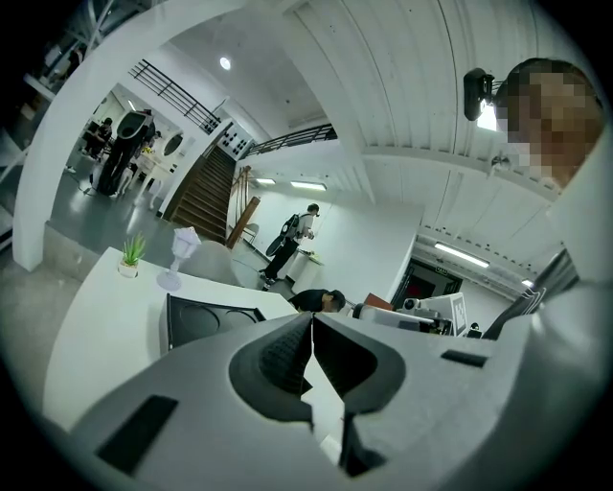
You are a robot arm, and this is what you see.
Operator: I want the one farther from the camera, pixel (348, 137) or pixel (331, 244). Tell me briefly.
Robot: pixel (331, 244)
Operator: depth of pixel (319, 281) relative to pixel (403, 247), how much more
Tell me briefly.
Robot: Something like 0.51 m.
Operator: Tell me how far into the scene pixel (388, 224) sits, measured from the camera. Answer in a sentence.
Robot: I'd estimate 2.48 m.
Operator: If you measured from the camera, would pixel (399, 137) or pixel (280, 209) be closer? Tell me briefly.
Robot: Pixel (399, 137), I think.
Operator: How far is it from pixel (280, 209) over to pixel (399, 137)? Tell me briefly.
Robot: Best guess: 3.31 m.
Operator: Straight-line distance, pixel (348, 137) to pixel (331, 244)? Tell me briefly.
Robot: Close to 1.91 m.
